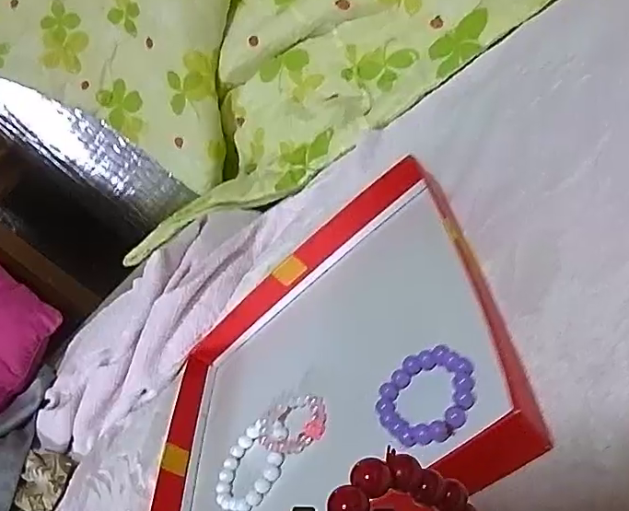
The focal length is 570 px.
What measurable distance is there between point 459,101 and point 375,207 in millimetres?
178

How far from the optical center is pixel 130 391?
69.1cm

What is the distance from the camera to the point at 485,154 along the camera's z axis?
0.403 m

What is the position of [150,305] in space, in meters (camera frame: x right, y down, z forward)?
(-0.204, 0.057, 0.683)

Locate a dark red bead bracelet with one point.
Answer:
(445,500)

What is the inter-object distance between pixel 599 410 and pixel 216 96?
33.19 inches

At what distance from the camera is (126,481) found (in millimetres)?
497

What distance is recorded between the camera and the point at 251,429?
0.357 metres

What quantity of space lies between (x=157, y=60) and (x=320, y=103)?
0.315m

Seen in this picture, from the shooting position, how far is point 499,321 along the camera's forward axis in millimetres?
258

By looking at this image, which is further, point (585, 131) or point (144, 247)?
point (144, 247)

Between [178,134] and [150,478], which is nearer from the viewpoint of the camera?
[150,478]

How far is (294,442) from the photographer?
0.318 m

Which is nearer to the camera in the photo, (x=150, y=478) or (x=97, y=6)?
(x=150, y=478)

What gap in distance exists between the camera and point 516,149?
376 millimetres

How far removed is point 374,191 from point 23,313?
0.717 m

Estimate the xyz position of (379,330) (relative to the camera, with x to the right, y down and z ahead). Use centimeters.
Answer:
(3.9, 4.4, 33.5)

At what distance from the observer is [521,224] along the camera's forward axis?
312 millimetres
